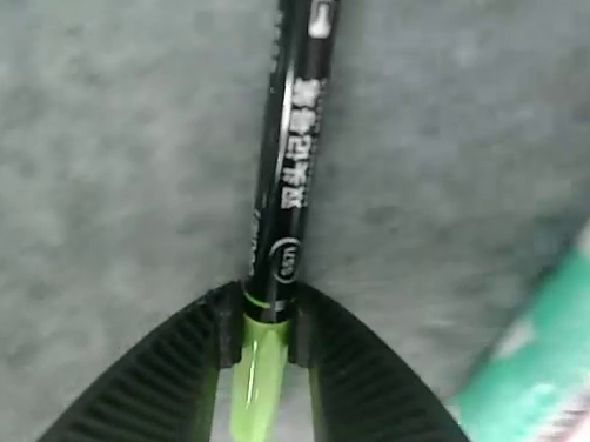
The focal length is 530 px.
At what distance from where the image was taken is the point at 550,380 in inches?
4.04

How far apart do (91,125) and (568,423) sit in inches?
4.47

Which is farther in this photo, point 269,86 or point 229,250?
point 229,250

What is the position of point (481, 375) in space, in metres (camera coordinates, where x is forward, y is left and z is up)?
(0.117, -0.041, -0.034)

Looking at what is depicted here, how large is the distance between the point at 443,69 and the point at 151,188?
0.06 m

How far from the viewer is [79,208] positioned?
4.63 inches

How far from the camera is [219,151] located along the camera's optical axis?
0.350 feet

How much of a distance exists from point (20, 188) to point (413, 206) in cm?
8.4

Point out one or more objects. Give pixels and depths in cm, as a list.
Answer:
- black marker [295, 147]: 9.2 cm

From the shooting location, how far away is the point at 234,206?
11.3cm

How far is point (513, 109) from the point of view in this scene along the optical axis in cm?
9.6

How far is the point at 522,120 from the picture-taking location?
96mm

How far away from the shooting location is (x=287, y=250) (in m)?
0.10

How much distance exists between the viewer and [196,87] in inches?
3.98

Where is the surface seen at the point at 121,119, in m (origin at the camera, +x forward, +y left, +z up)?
(0.106, 0.034, 0.020)

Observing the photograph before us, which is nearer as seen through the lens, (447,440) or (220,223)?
(447,440)

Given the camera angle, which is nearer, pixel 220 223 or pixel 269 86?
pixel 269 86

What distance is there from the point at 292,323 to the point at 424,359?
36 millimetres
